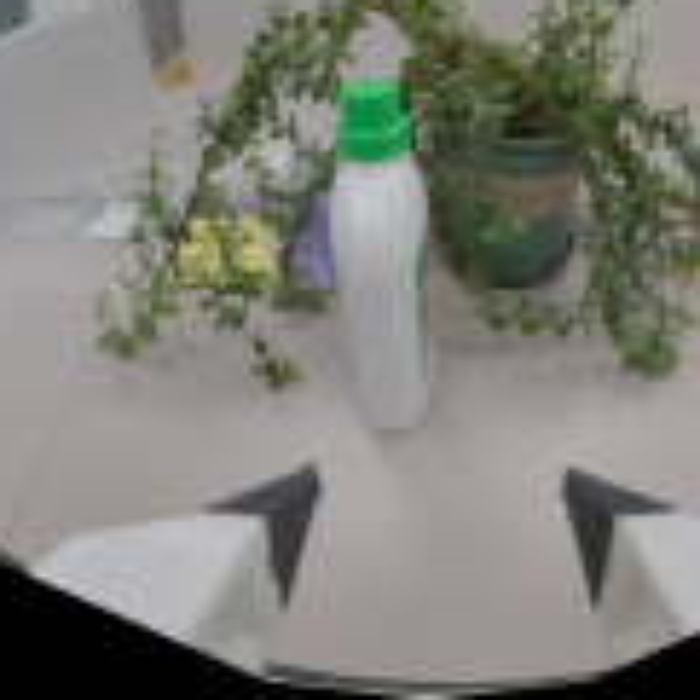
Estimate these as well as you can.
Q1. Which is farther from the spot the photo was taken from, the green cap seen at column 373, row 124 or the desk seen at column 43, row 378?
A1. desk

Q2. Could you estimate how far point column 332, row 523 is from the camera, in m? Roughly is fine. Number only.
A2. 0.36

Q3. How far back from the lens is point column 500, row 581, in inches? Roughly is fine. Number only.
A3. 12

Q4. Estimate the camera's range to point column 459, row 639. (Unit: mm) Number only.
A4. 286

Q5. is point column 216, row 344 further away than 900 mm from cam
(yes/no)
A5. No

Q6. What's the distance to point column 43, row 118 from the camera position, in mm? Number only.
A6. 692

